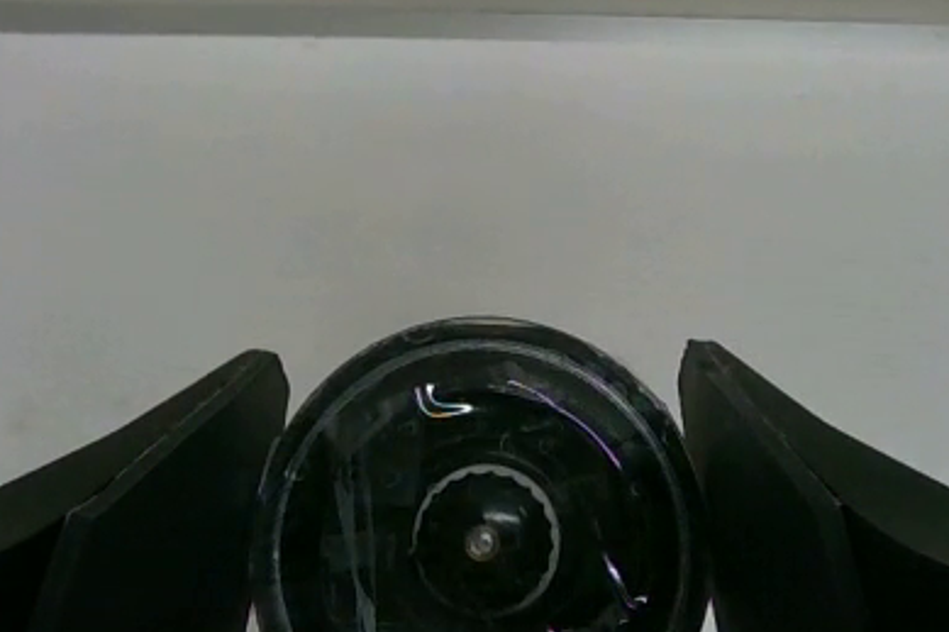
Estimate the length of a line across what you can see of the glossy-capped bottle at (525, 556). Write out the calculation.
Actual span ≈ 6.0 cm
Opposite edges: (252, 556), (703, 556)
Apparent span = 703 − 252 = 451 px
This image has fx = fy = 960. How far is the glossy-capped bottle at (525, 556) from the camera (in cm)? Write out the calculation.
Depth = focal length × actual span ÷ apparent span = 960 × 6.0 ÷ 451 = 12.8 cm
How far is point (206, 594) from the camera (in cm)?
10.9
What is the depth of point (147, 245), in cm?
44.6
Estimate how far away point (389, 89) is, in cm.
48.1
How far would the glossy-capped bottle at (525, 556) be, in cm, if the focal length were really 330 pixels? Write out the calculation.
Depth = focal length × actual span ÷ apparent span = 330 × 6.0 ÷ 451 = 4.4 cm
